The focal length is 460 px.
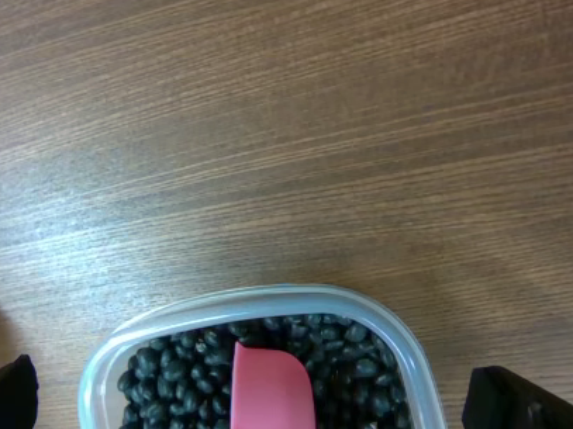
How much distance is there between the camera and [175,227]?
276 mm

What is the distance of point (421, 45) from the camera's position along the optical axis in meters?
0.243

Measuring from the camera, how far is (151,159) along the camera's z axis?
279 millimetres

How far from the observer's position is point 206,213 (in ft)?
0.891

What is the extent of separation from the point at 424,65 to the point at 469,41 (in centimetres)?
2.4

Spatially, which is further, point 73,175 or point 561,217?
point 73,175

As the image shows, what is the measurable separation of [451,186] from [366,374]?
10.5 centimetres

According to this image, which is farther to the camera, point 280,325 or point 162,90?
point 162,90

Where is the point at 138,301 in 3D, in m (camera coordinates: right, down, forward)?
(-0.094, 0.055, 0.283)

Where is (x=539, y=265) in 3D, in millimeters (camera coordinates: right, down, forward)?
(125, 25, 232)

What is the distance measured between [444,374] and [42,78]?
307 millimetres

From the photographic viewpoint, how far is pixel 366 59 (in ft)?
0.819

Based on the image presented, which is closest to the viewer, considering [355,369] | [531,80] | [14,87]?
[355,369]

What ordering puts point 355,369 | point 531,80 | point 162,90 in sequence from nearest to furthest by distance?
point 355,369 → point 531,80 → point 162,90

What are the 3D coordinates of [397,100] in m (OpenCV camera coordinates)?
(0.059, -0.060, 0.246)

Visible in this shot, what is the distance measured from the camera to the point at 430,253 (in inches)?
9.58

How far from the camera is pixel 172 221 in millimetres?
276

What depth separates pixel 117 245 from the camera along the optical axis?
0.285 metres

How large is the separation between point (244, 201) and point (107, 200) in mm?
92

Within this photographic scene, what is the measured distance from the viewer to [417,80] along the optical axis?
0.244 metres

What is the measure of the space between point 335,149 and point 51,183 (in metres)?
0.190

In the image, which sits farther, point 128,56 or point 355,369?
point 128,56

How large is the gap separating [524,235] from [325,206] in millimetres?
100
